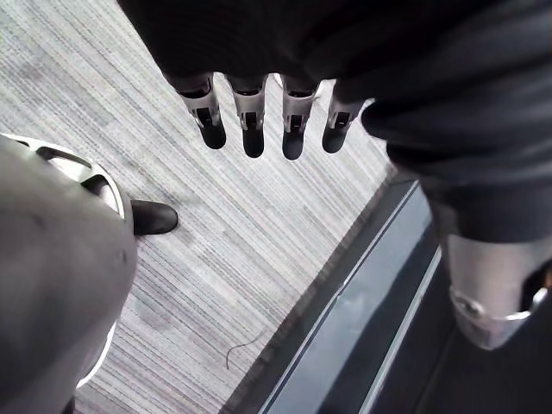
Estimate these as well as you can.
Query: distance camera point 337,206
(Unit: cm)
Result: Depth: 72.3cm.
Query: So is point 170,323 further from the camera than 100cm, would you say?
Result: no
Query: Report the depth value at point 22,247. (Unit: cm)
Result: That's 11.9cm.
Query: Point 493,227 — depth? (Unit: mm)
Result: About 66mm from the camera.
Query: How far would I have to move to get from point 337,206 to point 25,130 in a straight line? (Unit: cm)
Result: Roughly 68.0cm.
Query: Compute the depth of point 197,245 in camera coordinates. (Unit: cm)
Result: Depth: 57.7cm.
